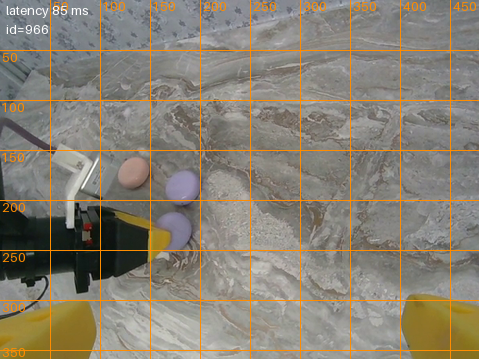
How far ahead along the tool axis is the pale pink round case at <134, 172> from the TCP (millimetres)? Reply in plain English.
360 millimeters along the approach axis.
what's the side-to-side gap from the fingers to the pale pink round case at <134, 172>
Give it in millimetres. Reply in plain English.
Something like 162 millimeters to the left.
